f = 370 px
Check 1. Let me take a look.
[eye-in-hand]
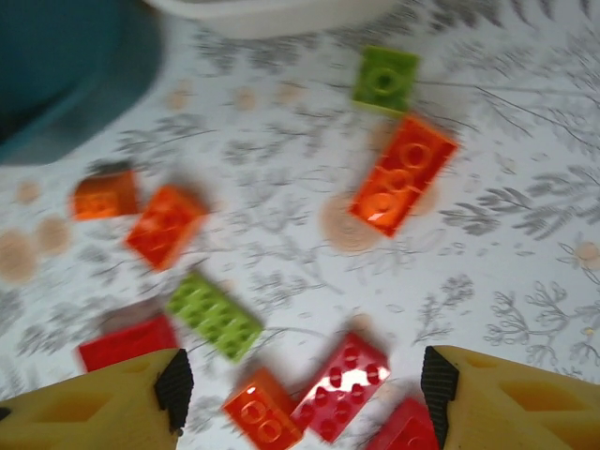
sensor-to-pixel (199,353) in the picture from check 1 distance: 10.2 in.
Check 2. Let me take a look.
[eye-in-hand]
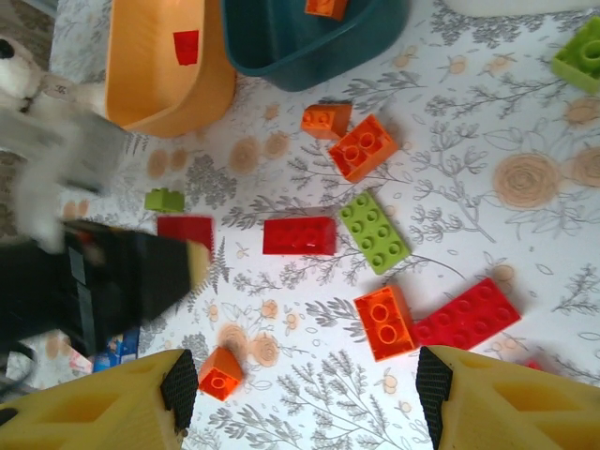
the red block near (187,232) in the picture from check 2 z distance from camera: 10.2 in.
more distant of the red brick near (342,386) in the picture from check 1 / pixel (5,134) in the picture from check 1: Pixel (5,134) in the picture from check 1.
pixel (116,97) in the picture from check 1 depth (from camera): 8.3 in.
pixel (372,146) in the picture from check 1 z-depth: 8.8 in.
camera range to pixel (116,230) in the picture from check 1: 10.3 in.
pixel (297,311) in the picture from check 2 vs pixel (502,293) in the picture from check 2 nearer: Pixel (502,293) in the picture from check 2.
